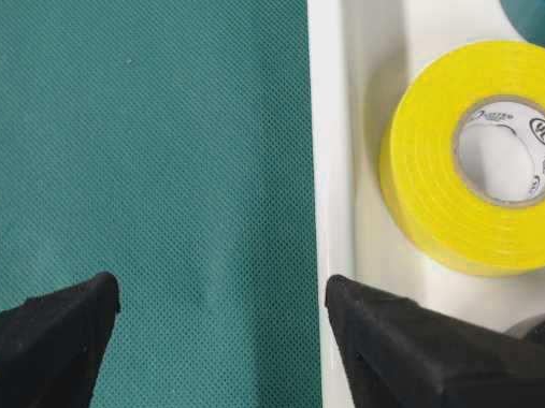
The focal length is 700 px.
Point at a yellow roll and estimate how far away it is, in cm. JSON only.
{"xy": [436, 205], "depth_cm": 21.3}
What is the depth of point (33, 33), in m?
0.24
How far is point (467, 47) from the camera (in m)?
0.22
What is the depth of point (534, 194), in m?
0.22
